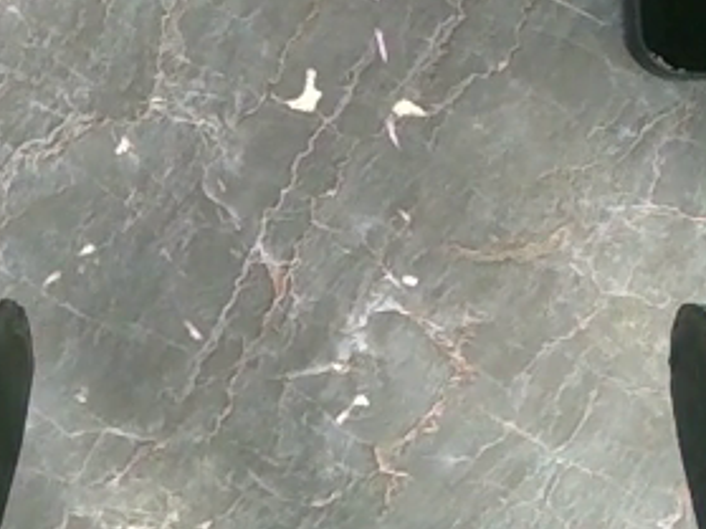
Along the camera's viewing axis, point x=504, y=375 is 271 mm out.
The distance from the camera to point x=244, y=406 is 266 mm.
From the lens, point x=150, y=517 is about 264 mm away.
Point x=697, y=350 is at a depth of 136 mm.
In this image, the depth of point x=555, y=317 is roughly 272 mm.
